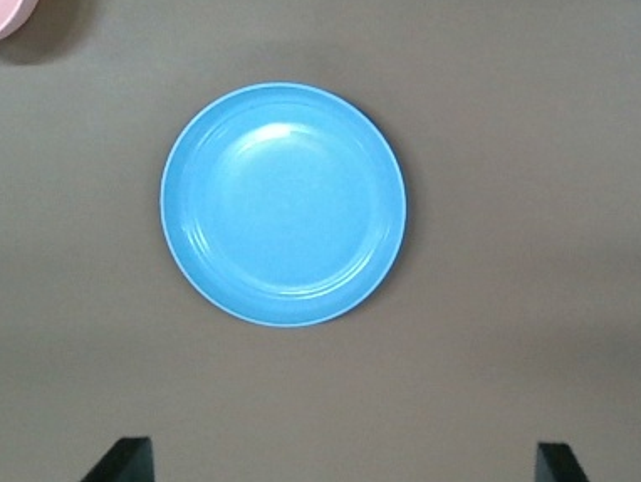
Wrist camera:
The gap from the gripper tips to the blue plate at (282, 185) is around 390 millimeters.
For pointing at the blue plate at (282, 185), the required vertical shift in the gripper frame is up.
